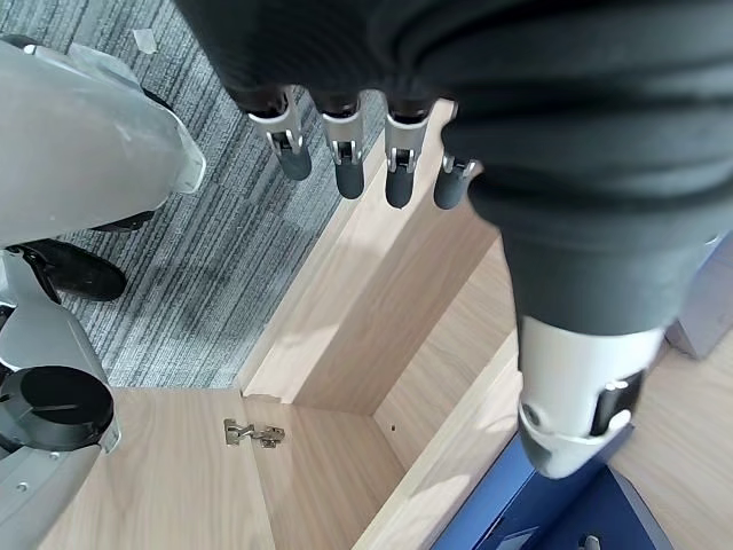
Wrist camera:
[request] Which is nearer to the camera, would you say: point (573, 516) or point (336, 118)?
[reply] It's point (336, 118).
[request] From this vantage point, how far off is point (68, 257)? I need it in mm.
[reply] Depth: 481 millimeters.
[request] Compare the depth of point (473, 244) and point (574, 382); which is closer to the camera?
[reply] I'd say point (574, 382).
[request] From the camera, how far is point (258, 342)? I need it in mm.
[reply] Close to 661 millimeters.
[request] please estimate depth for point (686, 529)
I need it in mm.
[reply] The depth is 424 millimeters.
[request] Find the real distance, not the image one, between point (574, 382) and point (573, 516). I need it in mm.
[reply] They're about 500 millimeters apart.
